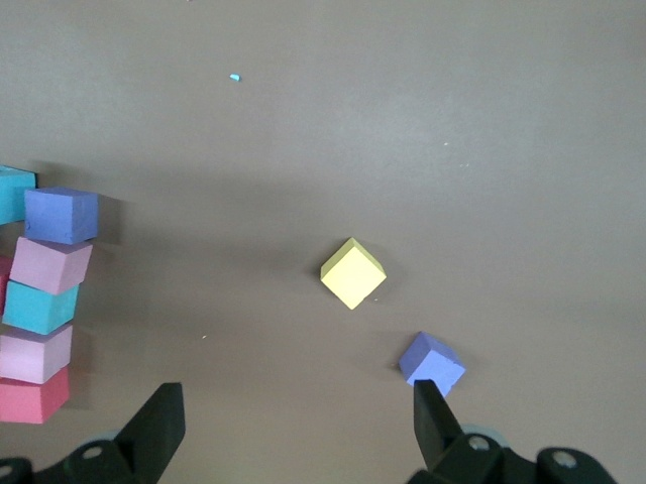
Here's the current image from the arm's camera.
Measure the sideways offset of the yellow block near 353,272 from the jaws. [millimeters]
right 50 mm
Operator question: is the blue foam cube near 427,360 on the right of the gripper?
yes
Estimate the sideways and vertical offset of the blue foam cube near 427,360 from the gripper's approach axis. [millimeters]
right 151 mm / down 138 mm
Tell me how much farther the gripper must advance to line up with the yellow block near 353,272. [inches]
about 13.1 in
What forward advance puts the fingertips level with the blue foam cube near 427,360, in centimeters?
about 34.3 cm
